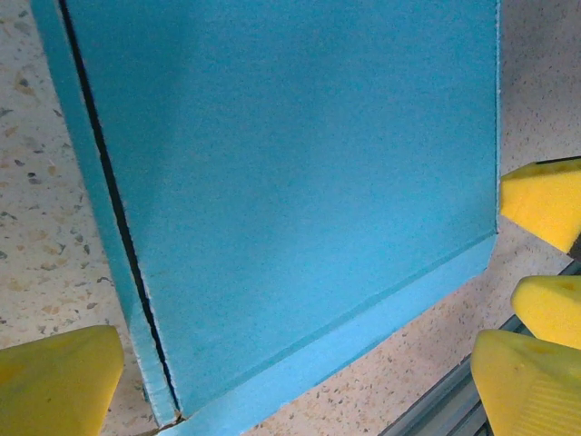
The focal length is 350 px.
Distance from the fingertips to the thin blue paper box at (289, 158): 5.8 centimeters.
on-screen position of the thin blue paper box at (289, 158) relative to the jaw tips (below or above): Above.
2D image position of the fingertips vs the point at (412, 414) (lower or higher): Higher.
